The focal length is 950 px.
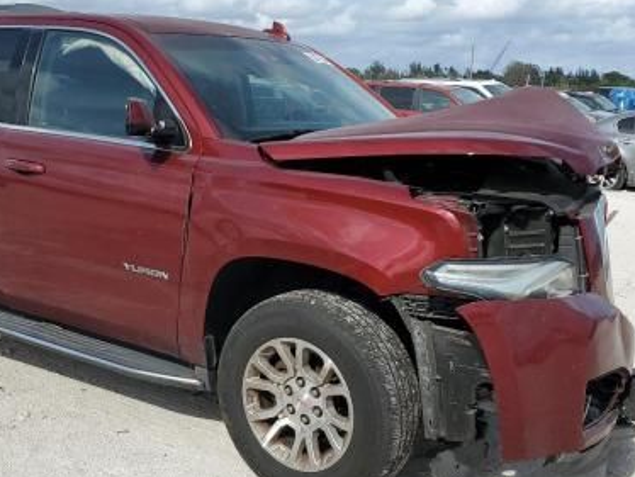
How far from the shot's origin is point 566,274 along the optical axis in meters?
3.57

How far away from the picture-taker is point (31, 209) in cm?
450

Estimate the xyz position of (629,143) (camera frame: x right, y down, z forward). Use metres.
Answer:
(5.16, -1.57, 16.48)

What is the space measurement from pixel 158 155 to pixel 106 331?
918 millimetres

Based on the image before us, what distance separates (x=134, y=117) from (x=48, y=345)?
4.14ft

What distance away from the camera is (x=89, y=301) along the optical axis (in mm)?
4383

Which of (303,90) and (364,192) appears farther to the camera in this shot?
(303,90)

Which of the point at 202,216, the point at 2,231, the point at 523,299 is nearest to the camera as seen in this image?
the point at 523,299

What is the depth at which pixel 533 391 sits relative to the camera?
10.7 ft

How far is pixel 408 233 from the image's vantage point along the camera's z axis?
3.45 meters

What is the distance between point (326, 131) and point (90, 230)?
45.6 inches

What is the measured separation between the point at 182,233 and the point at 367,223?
885mm

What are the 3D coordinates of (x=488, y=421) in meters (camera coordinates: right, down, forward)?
(0.62, 0.67, 3.51)

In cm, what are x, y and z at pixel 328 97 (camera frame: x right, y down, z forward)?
(5, -72, 494)

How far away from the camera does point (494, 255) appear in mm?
3642

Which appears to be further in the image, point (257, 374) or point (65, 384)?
point (65, 384)

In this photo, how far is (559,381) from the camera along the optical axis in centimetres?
330

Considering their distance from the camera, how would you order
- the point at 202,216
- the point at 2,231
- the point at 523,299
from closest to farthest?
the point at 523,299 < the point at 202,216 < the point at 2,231

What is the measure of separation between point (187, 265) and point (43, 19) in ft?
5.35

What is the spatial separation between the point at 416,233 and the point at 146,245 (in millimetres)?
1283

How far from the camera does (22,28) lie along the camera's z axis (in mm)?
4760

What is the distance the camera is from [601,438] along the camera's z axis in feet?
11.8
